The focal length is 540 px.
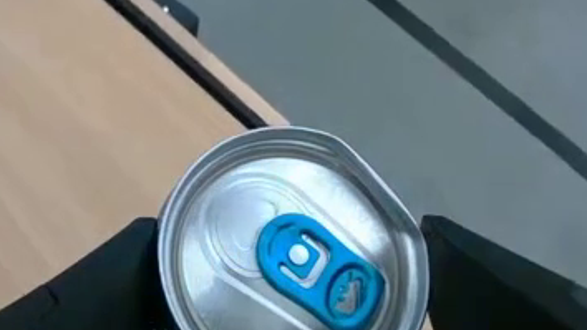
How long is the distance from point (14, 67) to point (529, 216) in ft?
4.54

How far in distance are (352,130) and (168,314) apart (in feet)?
4.25

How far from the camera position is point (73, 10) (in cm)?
27.5

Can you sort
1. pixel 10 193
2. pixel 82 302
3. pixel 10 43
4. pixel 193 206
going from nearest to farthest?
1. pixel 82 302
2. pixel 193 206
3. pixel 10 193
4. pixel 10 43

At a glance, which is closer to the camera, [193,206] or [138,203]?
[193,206]

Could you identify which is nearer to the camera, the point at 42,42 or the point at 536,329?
the point at 536,329

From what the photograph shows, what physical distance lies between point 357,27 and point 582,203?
29.74 inches

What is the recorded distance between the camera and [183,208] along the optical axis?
4.00 inches

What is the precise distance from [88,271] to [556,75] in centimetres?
178.7

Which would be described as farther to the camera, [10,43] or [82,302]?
[10,43]

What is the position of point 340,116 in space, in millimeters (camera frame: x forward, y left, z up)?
(1380, -116, 123)

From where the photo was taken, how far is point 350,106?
1400 mm

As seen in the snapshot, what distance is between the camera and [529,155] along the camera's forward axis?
149.8cm

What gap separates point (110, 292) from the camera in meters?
0.07

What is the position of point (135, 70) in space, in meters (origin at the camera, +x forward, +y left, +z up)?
(0.271, 0.082, 0.049)

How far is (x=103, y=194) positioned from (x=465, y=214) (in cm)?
123.3

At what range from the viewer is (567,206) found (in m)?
1.46

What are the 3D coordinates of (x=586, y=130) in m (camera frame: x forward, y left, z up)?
(1.592, -0.823, 0.100)

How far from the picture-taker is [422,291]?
0.361 feet

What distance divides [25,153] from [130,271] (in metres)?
0.19

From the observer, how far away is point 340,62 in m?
1.45

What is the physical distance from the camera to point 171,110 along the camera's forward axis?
10.55 inches

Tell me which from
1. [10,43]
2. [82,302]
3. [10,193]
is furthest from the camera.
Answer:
[10,43]
